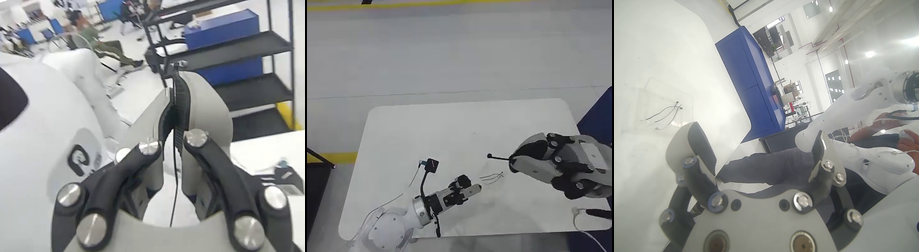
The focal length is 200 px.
* **the spot at (292, 121)/the spot at (203, 176) closer to camera:** spot at (203, 176)
* **the spot at (217, 171)/the spot at (236, 118) closer to camera:** spot at (217, 171)
* **the spot at (72, 124)/the spot at (232, 99) closer to camera:** spot at (72, 124)
* **the spot at (282, 5) observed depth (m):** 3.3
* **line length the spot at (282, 5) to the spot at (217, 171) (m):** 4.8
* **Euclidean distance the spot at (236, 118) to the spot at (203, 176) (m):** 1.6
